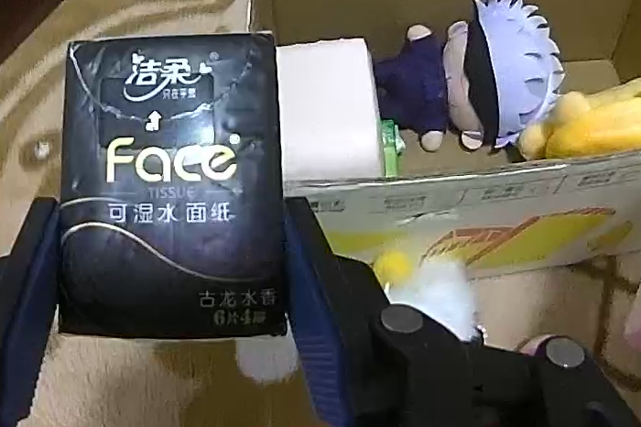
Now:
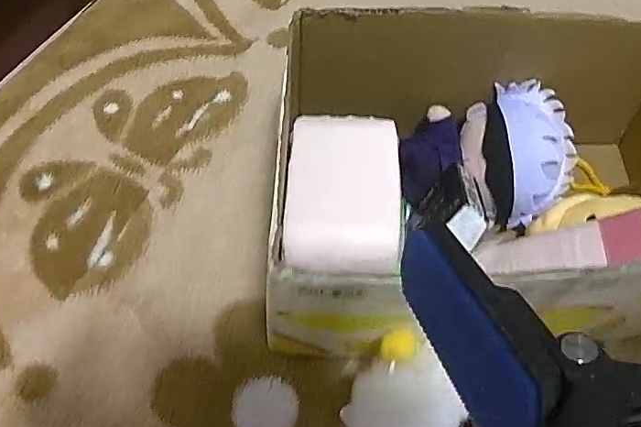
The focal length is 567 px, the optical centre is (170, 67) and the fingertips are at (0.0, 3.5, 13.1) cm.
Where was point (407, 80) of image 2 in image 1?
[382, 4]
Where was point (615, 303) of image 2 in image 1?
[615, 206]
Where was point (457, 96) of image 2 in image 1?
[437, 16]
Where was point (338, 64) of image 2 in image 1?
out of view
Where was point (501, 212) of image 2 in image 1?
[487, 132]
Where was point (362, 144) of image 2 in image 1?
[331, 62]
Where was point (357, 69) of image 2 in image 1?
out of view
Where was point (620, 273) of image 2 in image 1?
[613, 165]
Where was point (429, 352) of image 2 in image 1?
[424, 270]
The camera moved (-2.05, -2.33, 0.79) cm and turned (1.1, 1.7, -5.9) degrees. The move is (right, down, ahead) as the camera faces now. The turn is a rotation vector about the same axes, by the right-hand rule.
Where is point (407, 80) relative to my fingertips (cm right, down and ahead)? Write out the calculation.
Match in image 1: (382, 4)
Lens distortion: large, but it mostly cancels out here
Without the rotation = (382, 4) rotated by (-1.1, -1.7, 5.9) degrees = (367, 37)
Parallax in y = 37 - 80 = -43 px
Pixels from centre = 37 - 67 = -30 px
Depth = (focal length * move down - pixels from centre * move ahead) / parallax = (567 * (-2.33) - (-30) * 0.79) / (-43) = (-1321.11 - (-23.7)) / (-43) = -1297.41 / (-43) = 30.2 cm
Right of the camera ~ 13.5 cm
Down from the camera ~ 0.7 cm
From the fingertips = (right, down, depth) - fingertips = (13.5, 0.7, 30.2) - (0.0, 3.5, 13.1) = (13.5, -2.8, 17.1) cm
If I closed now, would that point be between the fingertips? no
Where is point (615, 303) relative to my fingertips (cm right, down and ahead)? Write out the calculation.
Match in image 1: (615, 206)
Lens distortion: too large to triangulate
Depth ~ 17.8 cm
Right of the camera ~ 20.0 cm
Down from the camera ~ 10.6 cm
From the fingertips = (right, down, depth) - fingertips = (20.0, 10.6, 17.8) - (0.0, 3.5, 13.1) = (20.0, 7.1, 4.7) cm
If I closed now, would that point be between the fingertips? no
